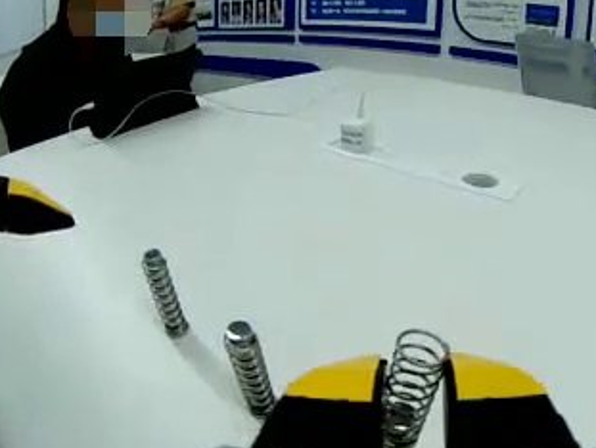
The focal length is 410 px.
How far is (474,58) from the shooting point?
1.950 metres

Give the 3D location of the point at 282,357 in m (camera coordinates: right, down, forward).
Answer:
(-0.012, 0.077, 0.227)

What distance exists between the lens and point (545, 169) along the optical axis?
0.430 metres

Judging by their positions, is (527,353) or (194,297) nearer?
(527,353)

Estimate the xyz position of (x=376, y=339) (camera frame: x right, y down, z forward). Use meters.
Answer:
(0.044, 0.070, 0.232)

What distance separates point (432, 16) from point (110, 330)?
2.349m

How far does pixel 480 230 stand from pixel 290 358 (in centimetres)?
20.5

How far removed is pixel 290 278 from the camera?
0.292 metres

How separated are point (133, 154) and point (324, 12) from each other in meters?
2.478

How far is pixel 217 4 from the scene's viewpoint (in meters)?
3.465

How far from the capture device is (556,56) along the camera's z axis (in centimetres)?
110.6

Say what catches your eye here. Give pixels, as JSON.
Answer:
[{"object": "spring", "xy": [411, 380]}]

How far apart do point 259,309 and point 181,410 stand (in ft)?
0.303

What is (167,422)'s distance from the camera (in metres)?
0.189

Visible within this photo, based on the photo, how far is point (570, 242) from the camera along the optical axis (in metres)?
0.290

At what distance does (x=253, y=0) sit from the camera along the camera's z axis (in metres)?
3.057

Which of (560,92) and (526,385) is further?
(560,92)

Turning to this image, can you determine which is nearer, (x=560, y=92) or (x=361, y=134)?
(x=361, y=134)
